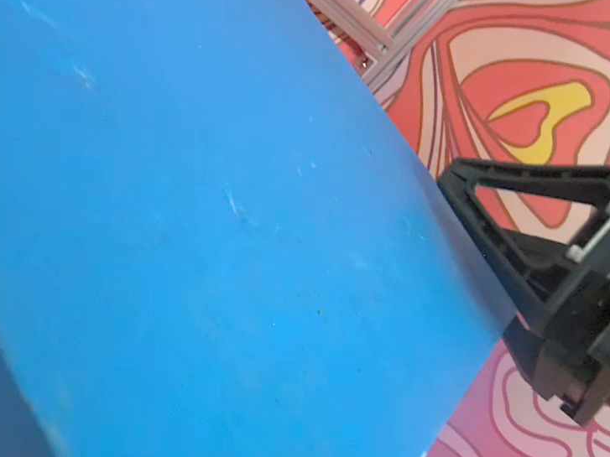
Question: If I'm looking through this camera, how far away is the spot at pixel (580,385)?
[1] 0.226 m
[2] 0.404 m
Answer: [1] 0.226 m

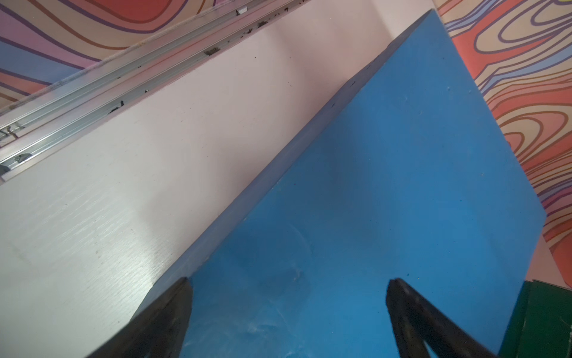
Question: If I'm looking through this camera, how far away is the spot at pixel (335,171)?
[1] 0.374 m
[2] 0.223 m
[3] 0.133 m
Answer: [3] 0.133 m

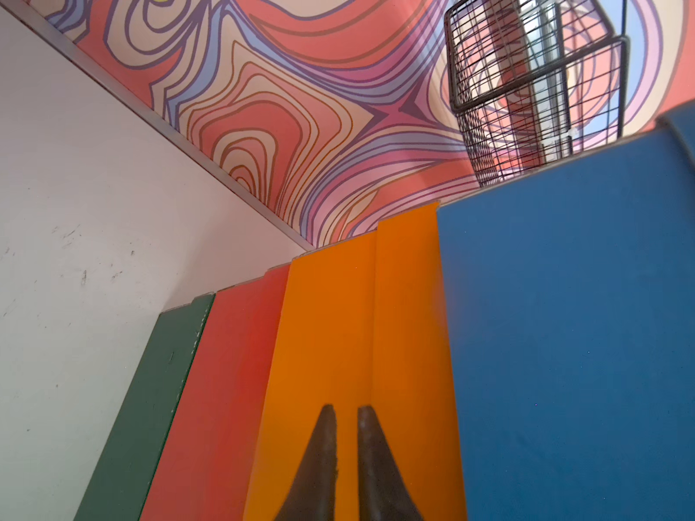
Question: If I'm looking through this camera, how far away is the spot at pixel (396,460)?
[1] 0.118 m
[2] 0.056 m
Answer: [1] 0.118 m

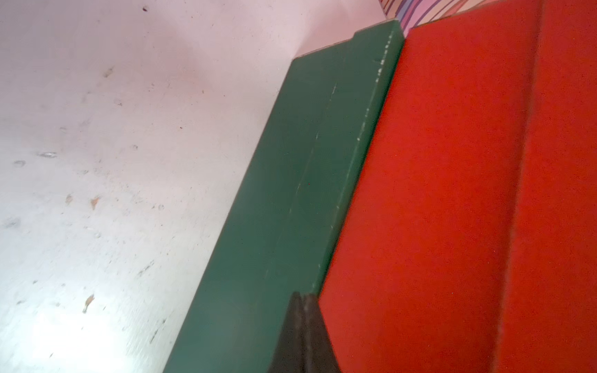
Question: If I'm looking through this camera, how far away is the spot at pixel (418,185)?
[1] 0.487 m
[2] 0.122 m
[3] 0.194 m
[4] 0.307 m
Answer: [2] 0.122 m

